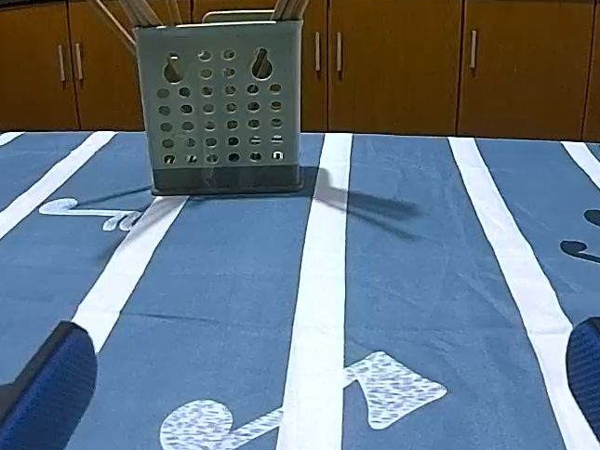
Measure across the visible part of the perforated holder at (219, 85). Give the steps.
True size ~ 12.6 cm
Opposite edges: (142, 102), (300, 102)
Size in pixels = 300 - 142 = 158 px
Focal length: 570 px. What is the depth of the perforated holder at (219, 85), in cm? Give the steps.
Depth = focal length * true size / size in pixels = 570 * 12.6 / 158 = 45.5 cm
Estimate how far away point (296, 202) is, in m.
0.457
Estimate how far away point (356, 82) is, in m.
1.593
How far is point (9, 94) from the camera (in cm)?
156.4
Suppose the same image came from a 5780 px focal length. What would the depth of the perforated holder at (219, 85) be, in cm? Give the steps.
Depth = focal length * true size / size in pixels = 5780 * 12.6 / 158 = 460.9 cm
